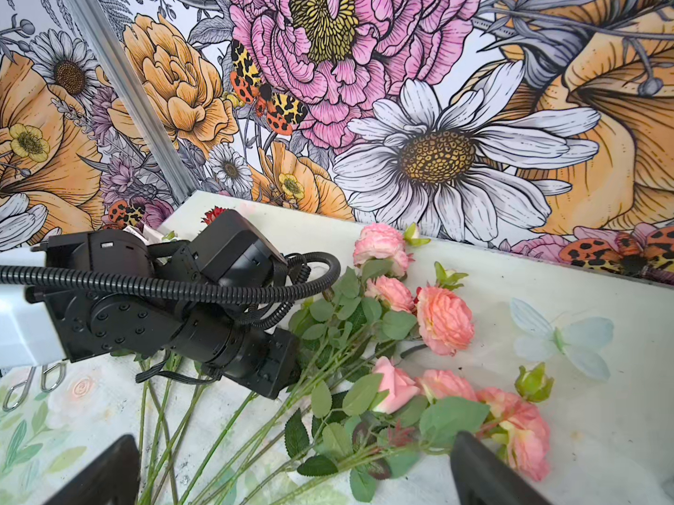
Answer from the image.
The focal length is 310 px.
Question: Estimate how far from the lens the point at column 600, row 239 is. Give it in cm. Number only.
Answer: 46.5

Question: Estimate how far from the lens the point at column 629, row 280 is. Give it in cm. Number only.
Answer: 46.9

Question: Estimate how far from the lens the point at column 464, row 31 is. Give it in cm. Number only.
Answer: 37.9

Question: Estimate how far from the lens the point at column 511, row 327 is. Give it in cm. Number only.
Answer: 43.4

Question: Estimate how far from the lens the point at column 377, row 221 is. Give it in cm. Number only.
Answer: 61.7

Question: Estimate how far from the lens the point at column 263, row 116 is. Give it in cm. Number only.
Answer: 56.2

